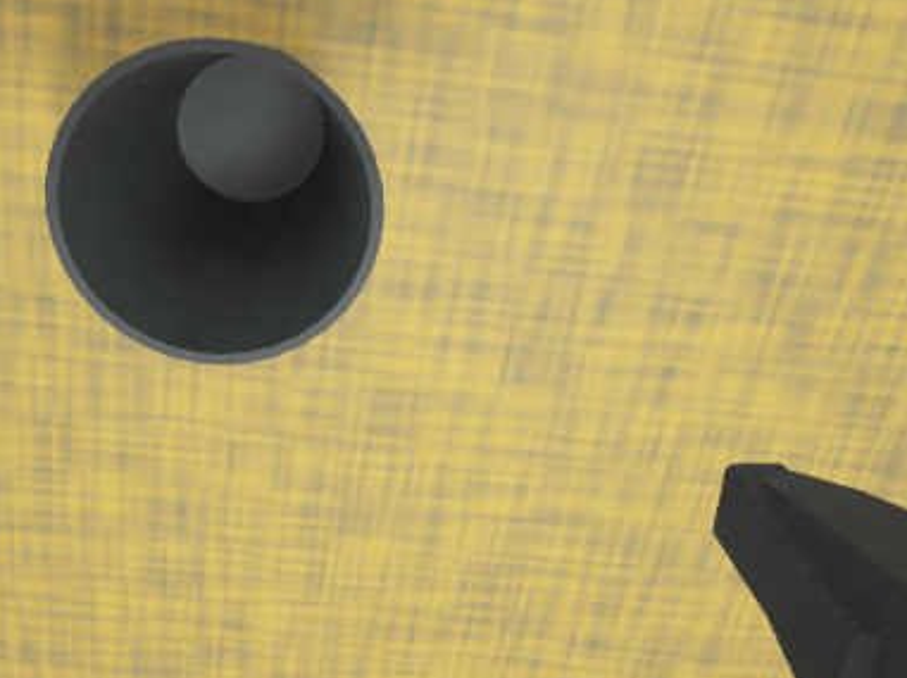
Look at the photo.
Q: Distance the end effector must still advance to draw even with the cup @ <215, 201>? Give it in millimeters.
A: approximately 193 millimeters
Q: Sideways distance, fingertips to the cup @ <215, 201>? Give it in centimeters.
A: left: 3.9 centimeters
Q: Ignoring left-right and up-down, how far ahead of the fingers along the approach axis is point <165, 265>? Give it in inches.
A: approximately 5.4 inches
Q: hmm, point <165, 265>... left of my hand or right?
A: left
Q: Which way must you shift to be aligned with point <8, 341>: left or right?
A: left
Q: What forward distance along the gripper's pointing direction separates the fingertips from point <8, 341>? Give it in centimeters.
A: approximately 20.4 centimeters
